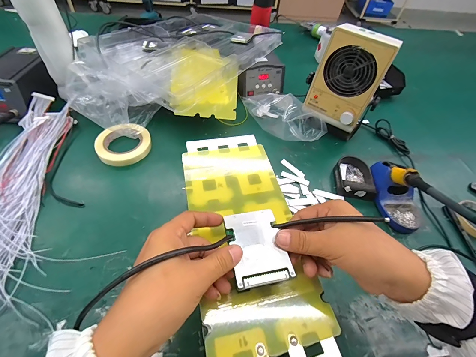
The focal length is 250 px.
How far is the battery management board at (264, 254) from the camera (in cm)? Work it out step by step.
Edge pixels: (250, 211), (267, 284)
Actual size ≈ 8.2 cm
Size in pixels = √((267 - 250)² + (284 - 211)²) = 75 px
Depth = focal length × actual size / size in pixels = 250 × 8.2 / 75 = 27.3 cm
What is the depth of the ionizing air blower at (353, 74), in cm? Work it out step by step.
Edge pixels: (381, 33), (332, 133)
Actual size ≈ 28.1 cm
Size in pixels = √((381 - 332)² + (133 - 33)²) = 111 px
Depth = focal length × actual size / size in pixels = 250 × 28.1 / 111 = 63.3 cm
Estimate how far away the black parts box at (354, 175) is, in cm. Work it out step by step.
Edge pixels: (355, 157), (355, 198)
Actual size ≈ 9.5 cm
Size in pixels = 198 - 157 = 41 px
Depth = focal length × actual size / size in pixels = 250 × 9.5 / 41 = 57.9 cm
